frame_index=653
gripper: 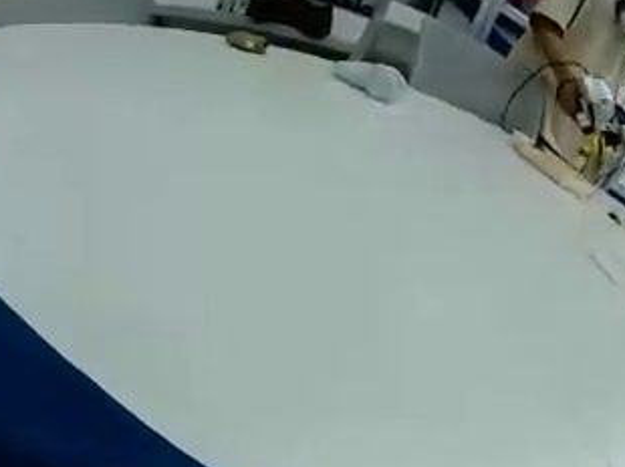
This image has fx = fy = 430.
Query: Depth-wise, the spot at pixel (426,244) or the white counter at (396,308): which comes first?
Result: The white counter at (396,308).
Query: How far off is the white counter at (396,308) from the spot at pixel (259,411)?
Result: 107 millimeters.
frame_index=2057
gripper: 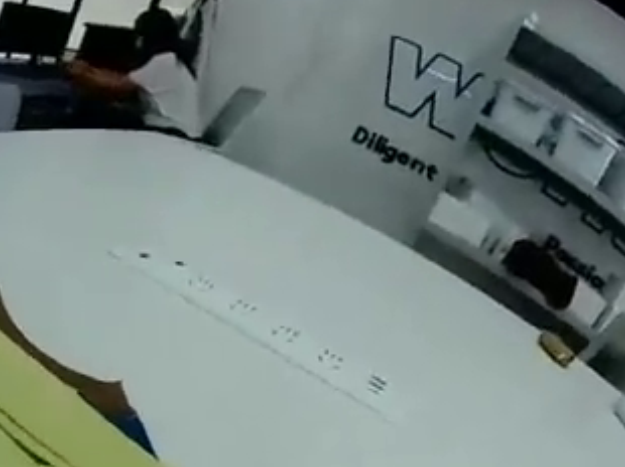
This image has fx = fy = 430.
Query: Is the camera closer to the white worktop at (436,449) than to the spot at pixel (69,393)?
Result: No.
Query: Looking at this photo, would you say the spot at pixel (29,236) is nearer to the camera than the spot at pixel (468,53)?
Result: Yes.
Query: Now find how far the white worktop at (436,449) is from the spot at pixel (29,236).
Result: 374 millimeters.
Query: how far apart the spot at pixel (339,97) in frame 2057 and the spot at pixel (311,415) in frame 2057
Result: 2441 millimeters.
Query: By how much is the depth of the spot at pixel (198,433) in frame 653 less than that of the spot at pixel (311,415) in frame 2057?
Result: 121 millimeters.
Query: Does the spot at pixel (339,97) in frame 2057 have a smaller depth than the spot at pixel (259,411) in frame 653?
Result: No.
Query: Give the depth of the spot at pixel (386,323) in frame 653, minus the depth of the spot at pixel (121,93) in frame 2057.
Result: -1631 millimeters.
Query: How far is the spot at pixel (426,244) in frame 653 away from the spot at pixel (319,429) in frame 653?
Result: 186 millimeters.
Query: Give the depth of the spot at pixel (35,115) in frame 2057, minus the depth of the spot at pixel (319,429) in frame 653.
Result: 1611 millimeters.
